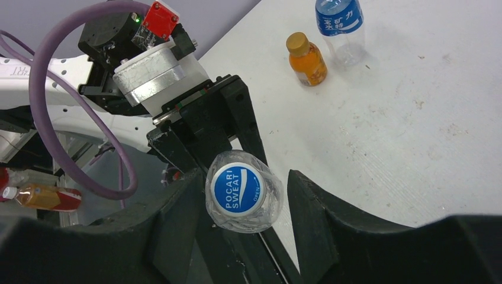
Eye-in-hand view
Out of the gold cap at column 297, row 42 and the blue-and-white bottle cap at column 237, row 184, the wider one in real life is the gold cap.
Left/right direction to push the blue-labelled bottle at column 340, row 19 to the blue-and-white bottle cap at column 237, row 184: left.
Considering only the image's vertical axis, the way the small orange bottle at column 307, row 63 lies from the blue-labelled bottle at column 340, row 19 is down.
toward the blue-and-white bottle cap at column 237, row 184, the camera-relative depth direction for the gold cap at column 297, row 42: closer
Sliding the blue-and-white bottle cap at column 237, row 184 over to the gold cap at column 297, row 42 would move it in the image in this vertical direction: up.
toward the blue-and-white bottle cap at column 237, row 184, the camera-relative depth direction for the blue-labelled bottle at column 340, row 19: closer
the blue-and-white bottle cap at column 237, row 184 is the destination; in depth from the camera, the small orange bottle at column 307, row 63 goes closer
